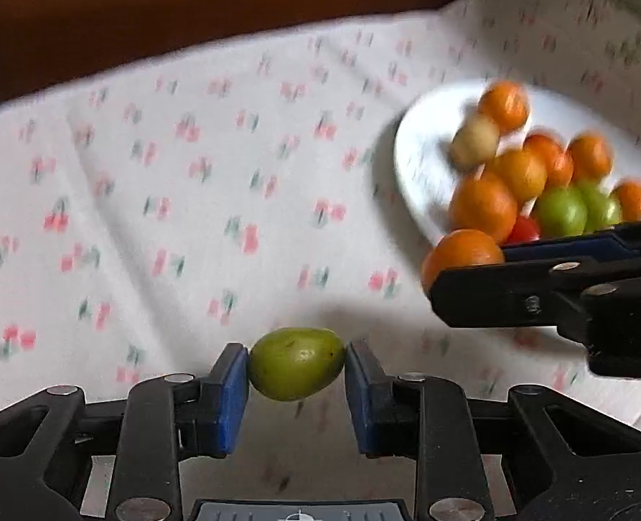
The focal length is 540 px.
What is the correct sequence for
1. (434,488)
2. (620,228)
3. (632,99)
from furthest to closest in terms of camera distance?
(632,99), (620,228), (434,488)

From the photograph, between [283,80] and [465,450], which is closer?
[465,450]

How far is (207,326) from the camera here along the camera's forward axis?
210 mm

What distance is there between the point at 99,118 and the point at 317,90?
0.13m

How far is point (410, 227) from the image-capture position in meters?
0.27

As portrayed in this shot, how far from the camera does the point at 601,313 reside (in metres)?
0.10

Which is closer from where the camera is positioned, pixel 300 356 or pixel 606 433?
pixel 606 433

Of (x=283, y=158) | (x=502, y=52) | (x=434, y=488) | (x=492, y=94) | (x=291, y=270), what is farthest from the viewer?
(x=502, y=52)

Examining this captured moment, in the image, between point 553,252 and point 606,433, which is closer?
point 606,433

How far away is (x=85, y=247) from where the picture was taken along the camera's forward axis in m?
0.22

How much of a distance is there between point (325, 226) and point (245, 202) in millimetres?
40

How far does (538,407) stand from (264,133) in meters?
0.23

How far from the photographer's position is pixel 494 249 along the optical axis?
176 millimetres

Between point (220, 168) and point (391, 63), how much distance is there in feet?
0.55

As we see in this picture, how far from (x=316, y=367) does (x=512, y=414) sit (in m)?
0.06

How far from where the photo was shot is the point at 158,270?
223 mm

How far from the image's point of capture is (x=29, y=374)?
0.599 feet

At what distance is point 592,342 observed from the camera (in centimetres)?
10.4

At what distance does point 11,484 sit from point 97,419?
3.2 centimetres

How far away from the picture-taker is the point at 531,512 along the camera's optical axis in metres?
0.06

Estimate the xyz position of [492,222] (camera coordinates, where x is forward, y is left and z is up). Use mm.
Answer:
(232, -77, 17)

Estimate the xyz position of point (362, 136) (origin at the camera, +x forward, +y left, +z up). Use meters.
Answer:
(0.303, -0.025, 0.071)

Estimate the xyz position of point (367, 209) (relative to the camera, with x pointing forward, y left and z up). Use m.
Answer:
(0.266, -0.023, 0.025)
